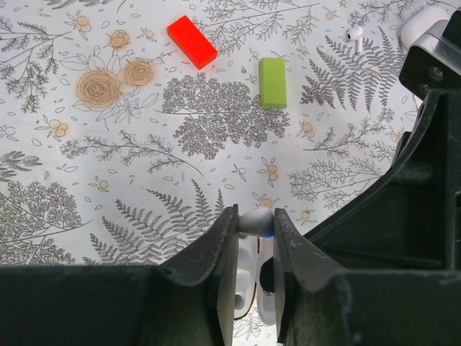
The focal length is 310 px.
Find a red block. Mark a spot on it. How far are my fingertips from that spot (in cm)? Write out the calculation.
Where the fingertips would meet: at (254, 215), depth ~ 14.9 cm
Red block: at (192, 42), depth ~ 31.1 cm
Forward = object depth - fingertip depth = 31.1 - 14.9 = 16.2 cm
Right of the fingertips ~ -6.5 cm
Down from the fingertips ~ -15.4 cm
Straight-line distance = sqrt(forward**2 + right**2 + down**2) = sqrt(16.2**2 + (-6.5)**2 + (-15.4)**2) = 23.3 cm
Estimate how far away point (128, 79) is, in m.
0.305
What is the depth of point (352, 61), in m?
0.358
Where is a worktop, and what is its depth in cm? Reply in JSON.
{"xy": [60, 179], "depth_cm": 28.1}
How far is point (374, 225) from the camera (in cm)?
14.0
